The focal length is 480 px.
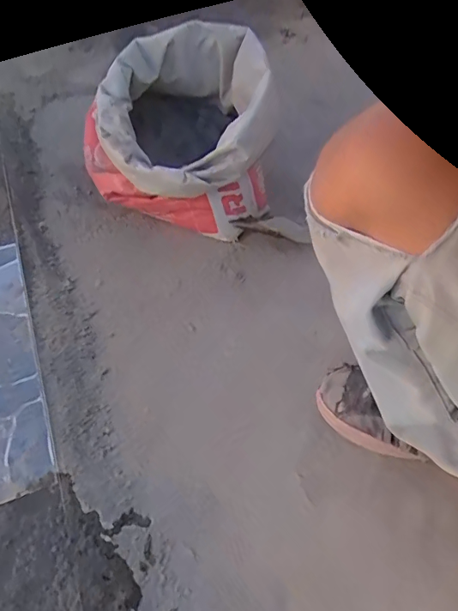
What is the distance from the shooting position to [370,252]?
1.107ft

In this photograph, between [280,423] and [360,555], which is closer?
[360,555]

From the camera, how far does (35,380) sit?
1.997 ft

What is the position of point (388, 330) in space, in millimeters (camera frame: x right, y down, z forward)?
(125, 20, 375)

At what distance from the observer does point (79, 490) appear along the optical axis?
53.8cm

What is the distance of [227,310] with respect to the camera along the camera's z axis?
0.739 meters

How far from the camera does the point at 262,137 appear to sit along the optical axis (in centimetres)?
74.5

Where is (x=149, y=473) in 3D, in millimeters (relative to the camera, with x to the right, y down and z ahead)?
(-95, 201, 574)

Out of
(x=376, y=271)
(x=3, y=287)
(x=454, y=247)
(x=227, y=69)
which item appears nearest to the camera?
(x=454, y=247)

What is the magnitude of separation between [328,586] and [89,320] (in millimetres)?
453

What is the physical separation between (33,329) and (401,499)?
515 millimetres

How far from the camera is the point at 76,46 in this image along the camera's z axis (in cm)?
120.3

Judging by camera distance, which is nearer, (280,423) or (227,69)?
(280,423)

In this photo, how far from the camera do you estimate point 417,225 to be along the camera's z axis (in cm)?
31.6

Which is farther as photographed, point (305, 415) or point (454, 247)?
point (305, 415)

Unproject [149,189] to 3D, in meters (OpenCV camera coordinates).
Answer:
(-0.120, -0.176, 0.724)

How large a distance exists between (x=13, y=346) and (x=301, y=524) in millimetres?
425

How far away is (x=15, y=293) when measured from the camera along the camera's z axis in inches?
27.01

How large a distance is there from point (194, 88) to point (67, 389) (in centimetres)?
56.8

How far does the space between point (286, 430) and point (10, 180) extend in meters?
0.646

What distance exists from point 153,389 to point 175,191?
295 mm

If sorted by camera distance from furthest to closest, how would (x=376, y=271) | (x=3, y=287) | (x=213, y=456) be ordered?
(x=3, y=287) > (x=213, y=456) > (x=376, y=271)

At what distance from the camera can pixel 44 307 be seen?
681mm
